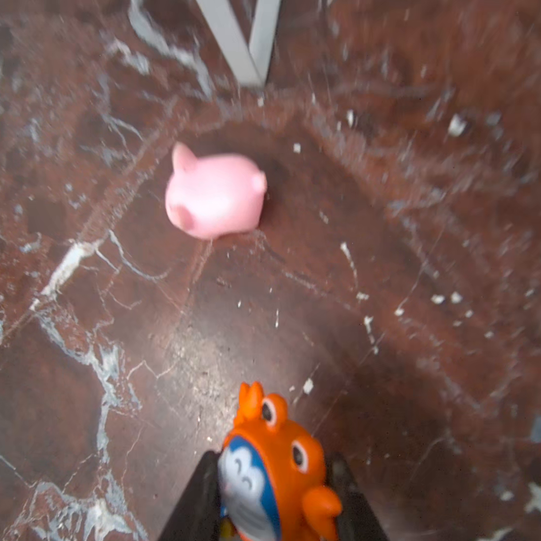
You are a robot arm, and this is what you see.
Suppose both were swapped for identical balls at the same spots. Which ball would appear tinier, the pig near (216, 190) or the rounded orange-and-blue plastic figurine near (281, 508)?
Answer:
the pig
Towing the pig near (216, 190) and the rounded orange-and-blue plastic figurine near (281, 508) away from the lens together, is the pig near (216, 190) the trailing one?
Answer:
no
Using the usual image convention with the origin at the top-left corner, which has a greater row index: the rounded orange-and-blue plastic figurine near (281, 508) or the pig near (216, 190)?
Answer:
the rounded orange-and-blue plastic figurine
